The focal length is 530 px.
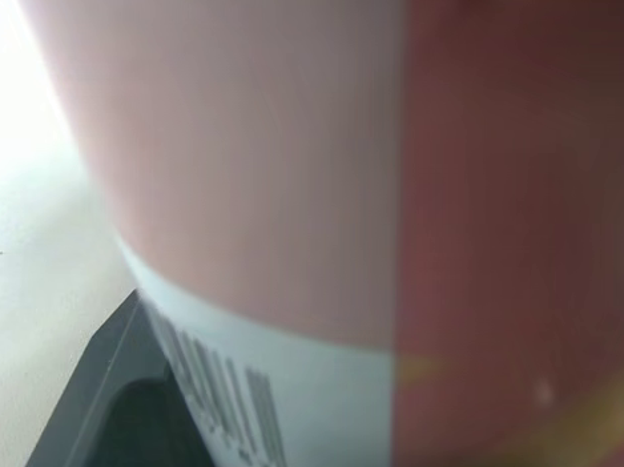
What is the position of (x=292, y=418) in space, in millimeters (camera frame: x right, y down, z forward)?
(-2, 21, 62)

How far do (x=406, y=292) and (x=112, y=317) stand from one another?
1.59 inches

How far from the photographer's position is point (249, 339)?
5.9 centimetres

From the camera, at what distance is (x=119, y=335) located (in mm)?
67

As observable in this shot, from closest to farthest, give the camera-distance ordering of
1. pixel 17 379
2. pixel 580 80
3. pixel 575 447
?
pixel 580 80
pixel 575 447
pixel 17 379

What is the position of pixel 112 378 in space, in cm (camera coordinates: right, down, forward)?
(-2.3, 1.7, 6.2)

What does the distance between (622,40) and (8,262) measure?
15.0 centimetres

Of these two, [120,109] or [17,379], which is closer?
[120,109]

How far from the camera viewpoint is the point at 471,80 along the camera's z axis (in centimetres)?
4.2

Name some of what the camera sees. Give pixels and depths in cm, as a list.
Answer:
- barcode [222, 395]: 6.5 cm

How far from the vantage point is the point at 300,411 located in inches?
2.40

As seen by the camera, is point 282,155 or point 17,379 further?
point 17,379

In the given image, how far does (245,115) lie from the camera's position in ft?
0.156

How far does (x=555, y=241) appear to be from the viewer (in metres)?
0.047

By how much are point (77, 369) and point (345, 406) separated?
0.106 ft

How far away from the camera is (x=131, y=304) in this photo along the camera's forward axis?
0.071 metres

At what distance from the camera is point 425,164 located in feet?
0.150

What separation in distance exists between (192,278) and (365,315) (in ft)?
0.066
